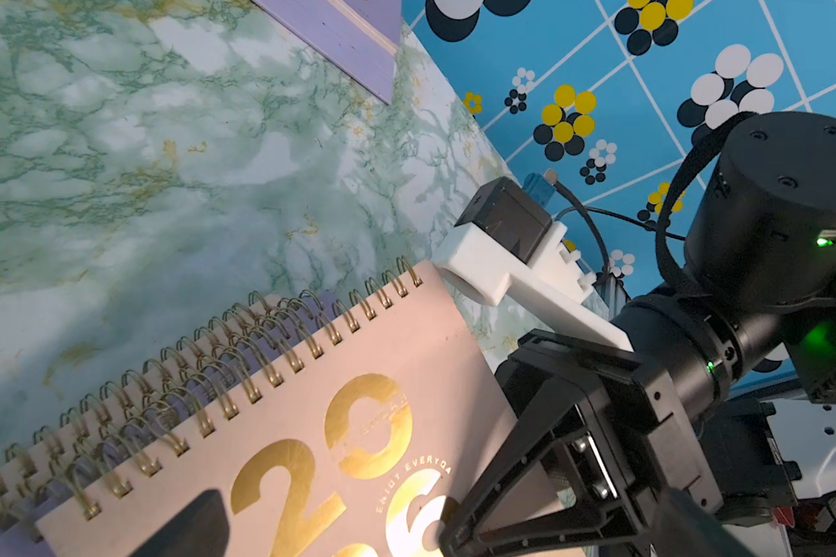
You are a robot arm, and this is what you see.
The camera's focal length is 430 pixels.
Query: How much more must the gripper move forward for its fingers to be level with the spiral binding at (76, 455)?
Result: about 4.9 cm
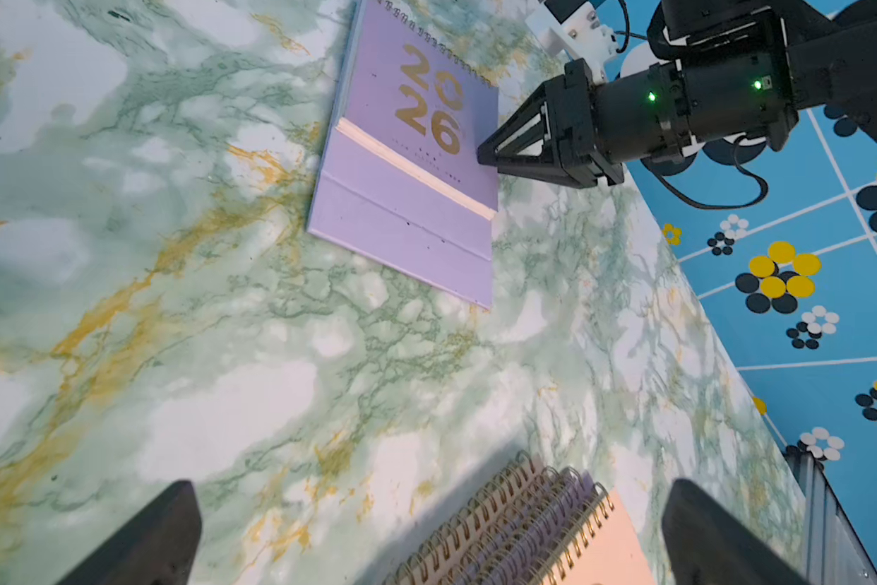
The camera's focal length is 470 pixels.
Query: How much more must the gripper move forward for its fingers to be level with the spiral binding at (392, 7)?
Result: about 39.9 cm
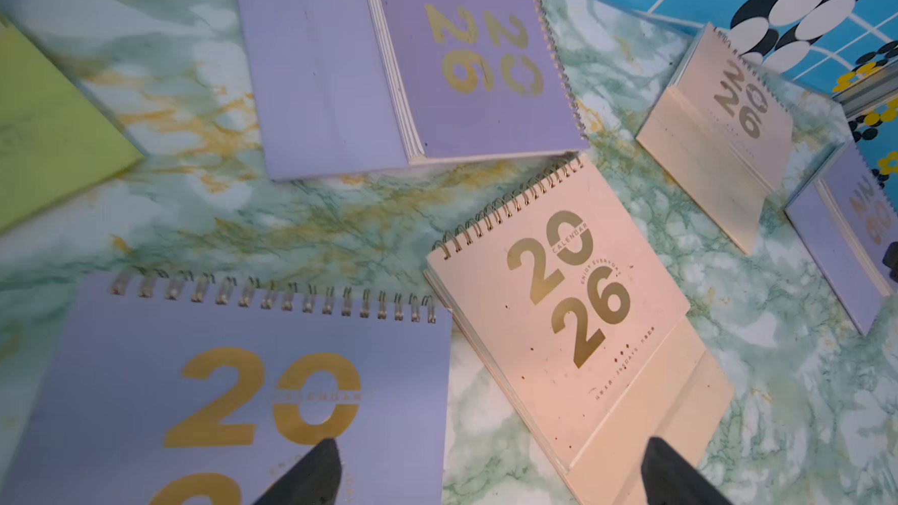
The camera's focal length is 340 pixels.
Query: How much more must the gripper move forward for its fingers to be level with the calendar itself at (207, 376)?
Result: about 4.9 cm
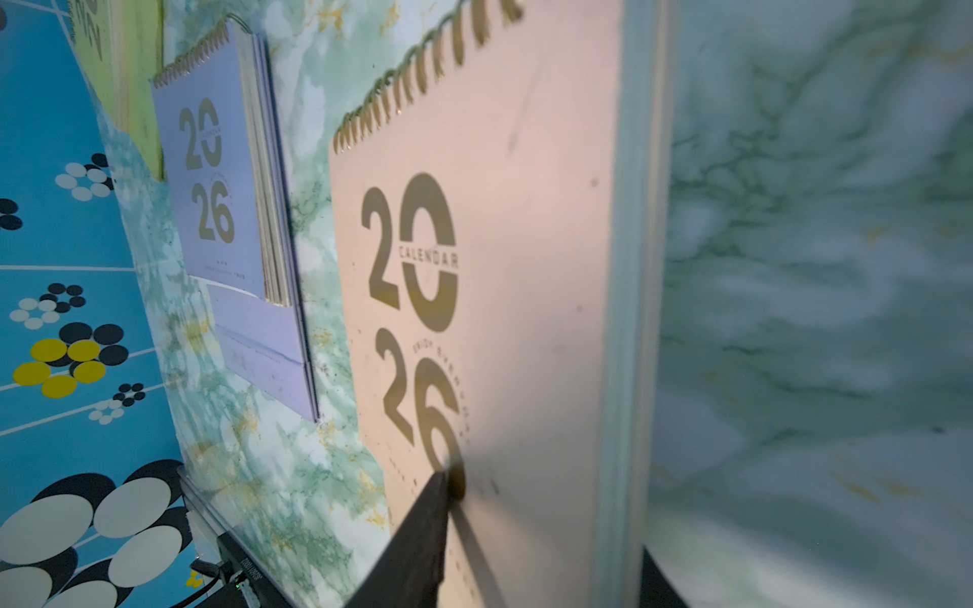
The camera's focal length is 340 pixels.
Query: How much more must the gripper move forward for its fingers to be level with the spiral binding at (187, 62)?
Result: about 18.4 cm
